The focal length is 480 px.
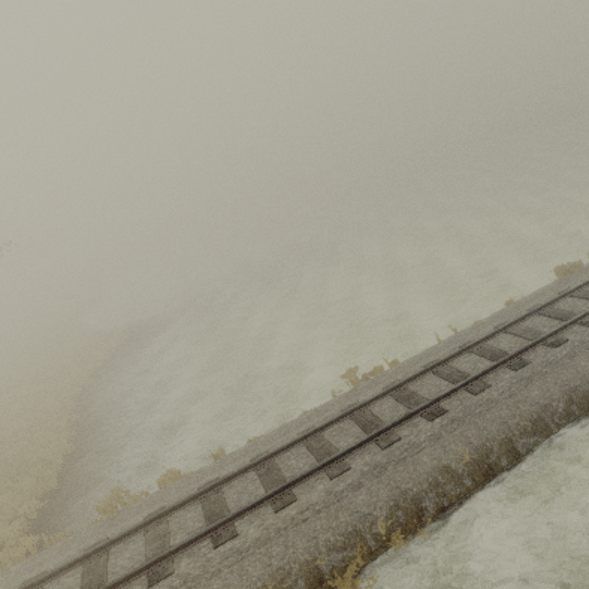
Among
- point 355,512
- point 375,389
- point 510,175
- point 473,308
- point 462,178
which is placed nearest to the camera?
point 355,512

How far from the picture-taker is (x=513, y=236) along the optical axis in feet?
88.3

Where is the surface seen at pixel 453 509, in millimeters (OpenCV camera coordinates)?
(3367, 4544, 9405)

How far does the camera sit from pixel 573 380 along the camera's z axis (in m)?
10.9

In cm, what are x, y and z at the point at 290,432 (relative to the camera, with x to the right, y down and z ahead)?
(-5, 396, 1348)

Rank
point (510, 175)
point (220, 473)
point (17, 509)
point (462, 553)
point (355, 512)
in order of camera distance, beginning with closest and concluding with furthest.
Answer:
point (462, 553) < point (355, 512) < point (220, 473) < point (17, 509) < point (510, 175)

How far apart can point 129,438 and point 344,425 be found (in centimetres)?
993

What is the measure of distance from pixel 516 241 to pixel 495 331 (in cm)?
1433

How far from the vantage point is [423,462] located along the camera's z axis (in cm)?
1020

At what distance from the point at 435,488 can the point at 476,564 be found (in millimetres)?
1669

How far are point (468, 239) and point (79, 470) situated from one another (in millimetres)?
24030

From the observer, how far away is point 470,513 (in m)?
9.33

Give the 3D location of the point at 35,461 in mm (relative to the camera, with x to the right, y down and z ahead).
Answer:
(-9470, 6288, 18964)

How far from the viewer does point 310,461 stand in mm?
11662

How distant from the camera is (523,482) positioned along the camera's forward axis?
9619 mm

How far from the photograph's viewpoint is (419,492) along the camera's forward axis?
9.61 meters

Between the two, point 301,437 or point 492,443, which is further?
point 301,437

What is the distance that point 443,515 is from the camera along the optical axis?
368 inches

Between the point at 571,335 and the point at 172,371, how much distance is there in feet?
60.4

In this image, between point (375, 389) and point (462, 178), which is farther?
point (462, 178)

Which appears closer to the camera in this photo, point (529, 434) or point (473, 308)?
point (529, 434)

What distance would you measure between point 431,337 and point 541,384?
747 cm
